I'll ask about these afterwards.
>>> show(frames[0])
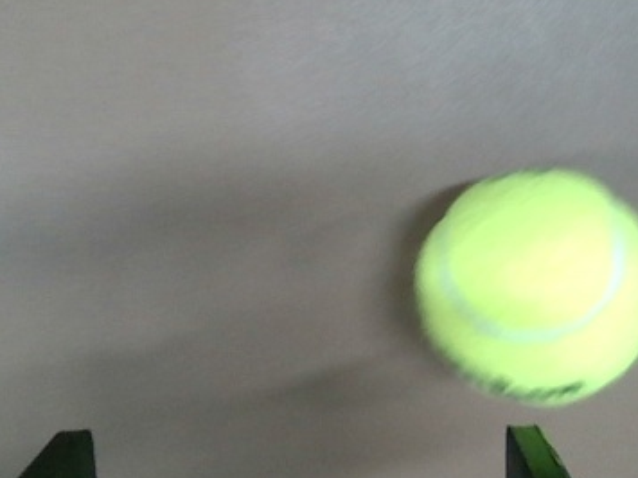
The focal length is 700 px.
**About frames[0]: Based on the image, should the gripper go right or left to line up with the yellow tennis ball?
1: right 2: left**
1: right

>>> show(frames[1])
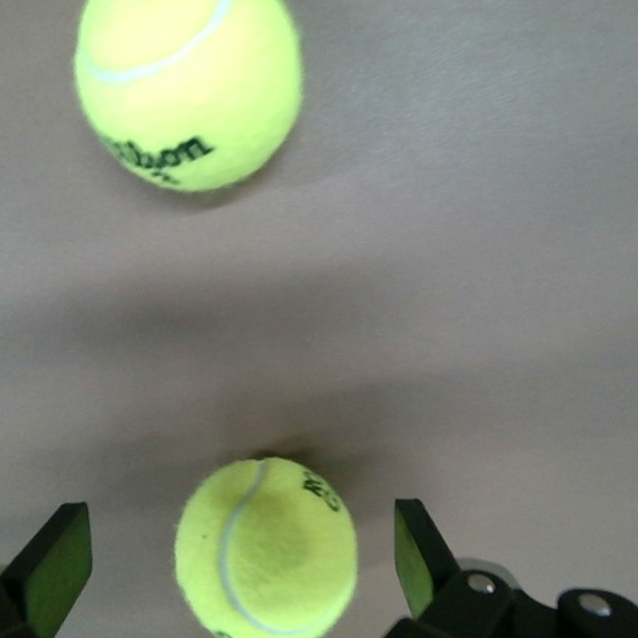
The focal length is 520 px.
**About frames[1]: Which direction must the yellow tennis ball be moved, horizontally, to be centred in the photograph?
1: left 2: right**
2: right

